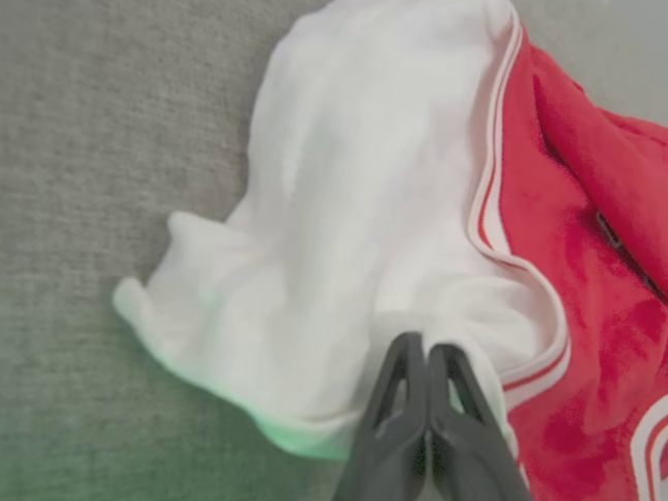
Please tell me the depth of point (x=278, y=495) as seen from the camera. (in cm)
11.5

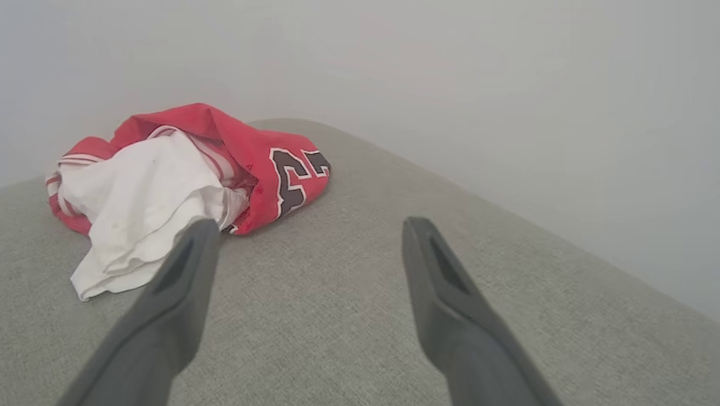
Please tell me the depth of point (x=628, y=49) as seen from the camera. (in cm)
42.8

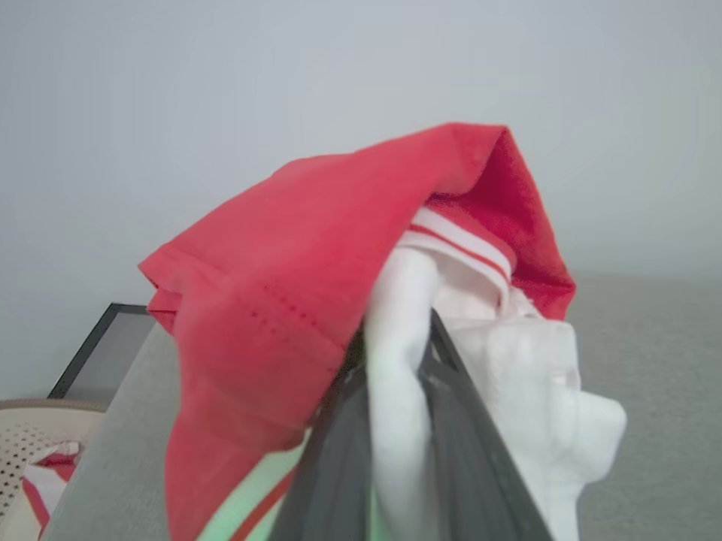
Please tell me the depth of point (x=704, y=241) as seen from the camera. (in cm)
41.7

